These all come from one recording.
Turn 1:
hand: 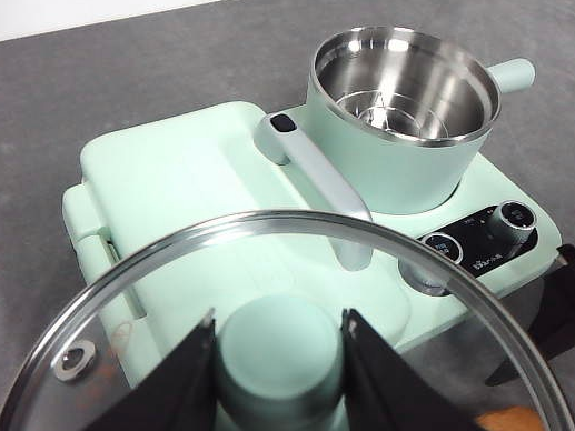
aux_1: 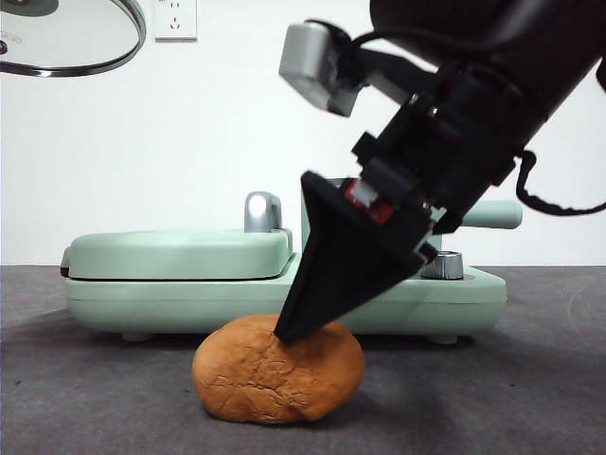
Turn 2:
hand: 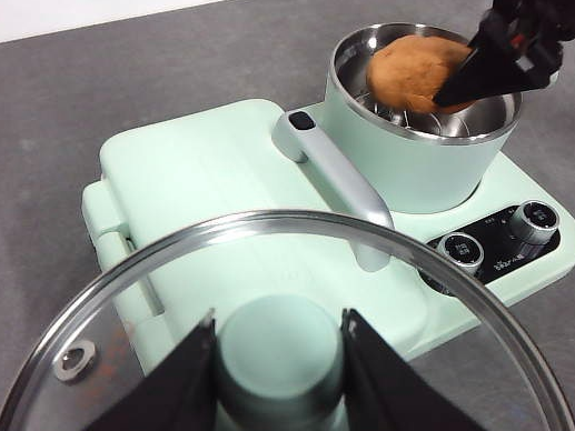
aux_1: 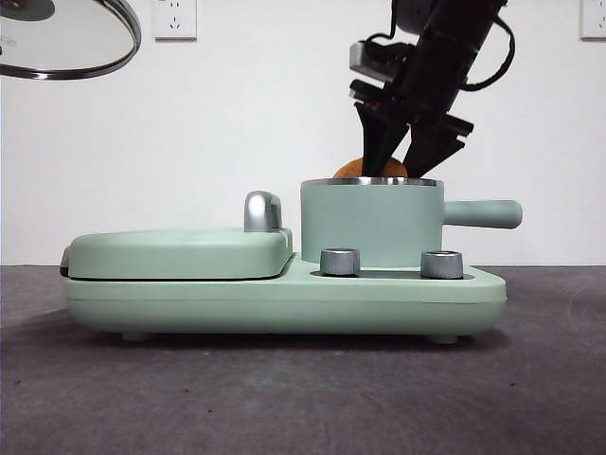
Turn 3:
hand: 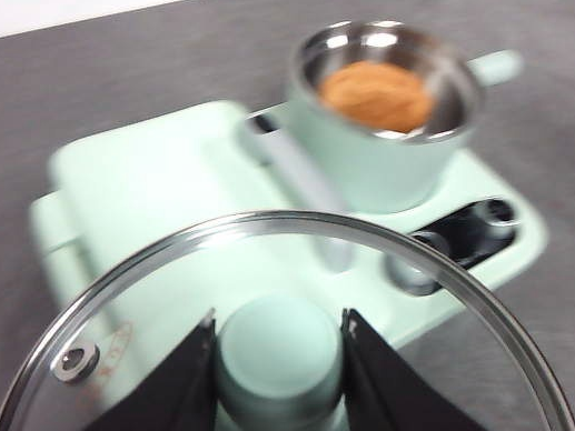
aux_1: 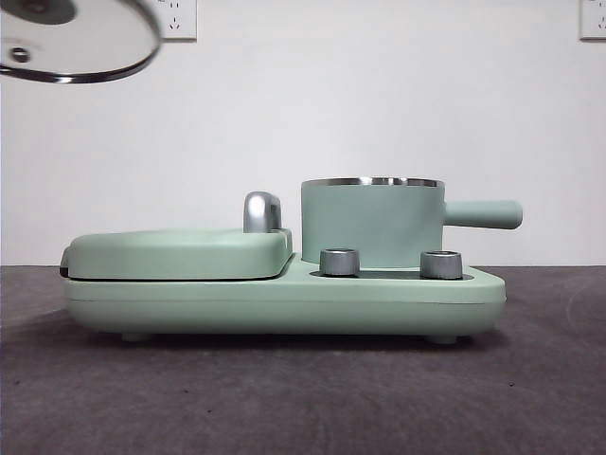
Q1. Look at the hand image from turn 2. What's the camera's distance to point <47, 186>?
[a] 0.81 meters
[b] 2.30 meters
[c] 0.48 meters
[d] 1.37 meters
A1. [c] 0.48 meters

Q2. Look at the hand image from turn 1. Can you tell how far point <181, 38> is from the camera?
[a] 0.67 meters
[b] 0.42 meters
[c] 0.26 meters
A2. [a] 0.67 meters

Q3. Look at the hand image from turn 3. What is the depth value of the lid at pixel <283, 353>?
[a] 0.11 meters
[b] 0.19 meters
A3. [a] 0.11 meters

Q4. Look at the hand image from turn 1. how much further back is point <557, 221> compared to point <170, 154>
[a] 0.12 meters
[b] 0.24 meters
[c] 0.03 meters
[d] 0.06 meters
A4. [a] 0.12 meters

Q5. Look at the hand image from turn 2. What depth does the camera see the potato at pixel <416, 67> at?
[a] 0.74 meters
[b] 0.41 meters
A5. [b] 0.41 meters

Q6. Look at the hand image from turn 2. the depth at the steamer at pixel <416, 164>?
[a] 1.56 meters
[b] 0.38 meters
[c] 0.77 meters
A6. [b] 0.38 meters

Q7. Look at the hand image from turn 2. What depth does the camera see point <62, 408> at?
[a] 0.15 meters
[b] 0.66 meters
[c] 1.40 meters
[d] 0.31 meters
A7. [a] 0.15 meters

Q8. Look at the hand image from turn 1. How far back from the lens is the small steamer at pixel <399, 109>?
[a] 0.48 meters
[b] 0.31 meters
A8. [a] 0.48 meters

